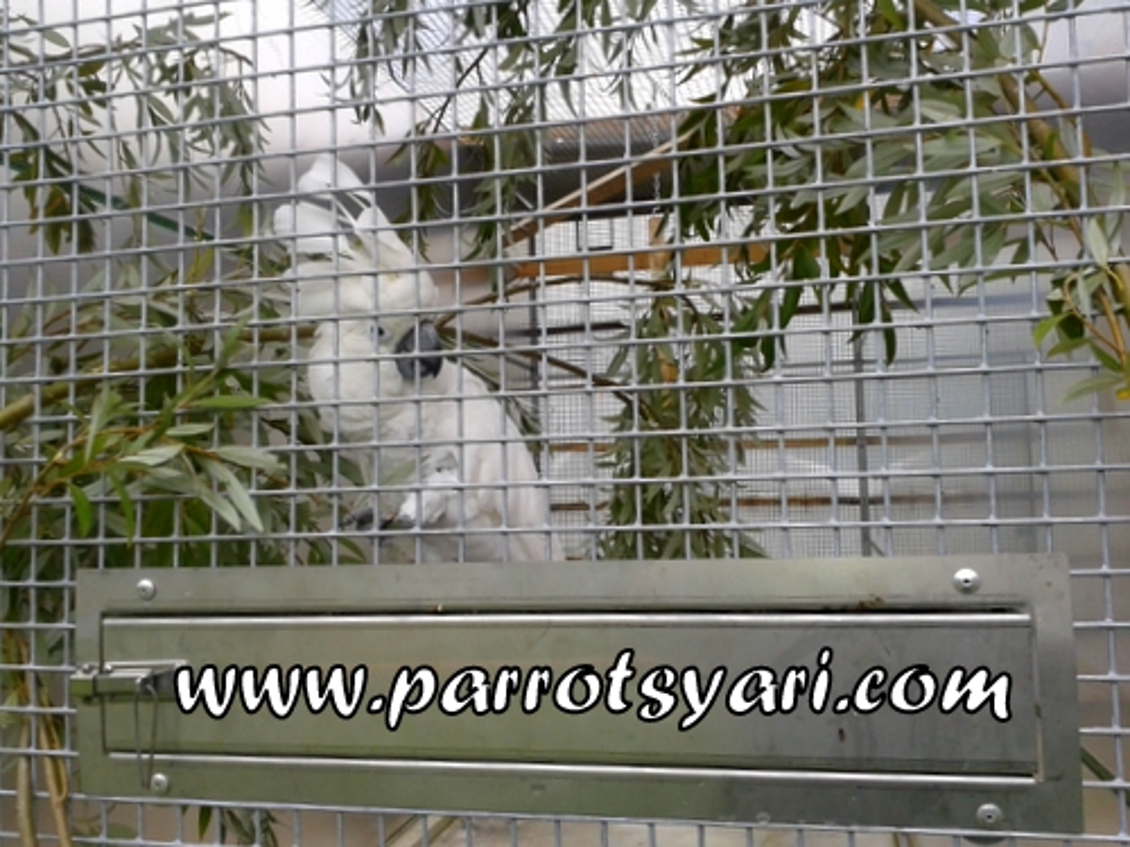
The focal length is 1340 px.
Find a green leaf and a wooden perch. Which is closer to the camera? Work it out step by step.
Green leaf: pixel (229, 403), depth ~ 106.3 cm
Wooden perch: pixel (638, 260), depth ~ 126.1 cm
Depths: 106.3 < 126.1
Closer to the camera: green leaf
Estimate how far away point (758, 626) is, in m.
0.976
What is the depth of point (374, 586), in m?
1.037
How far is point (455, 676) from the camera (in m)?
1.016
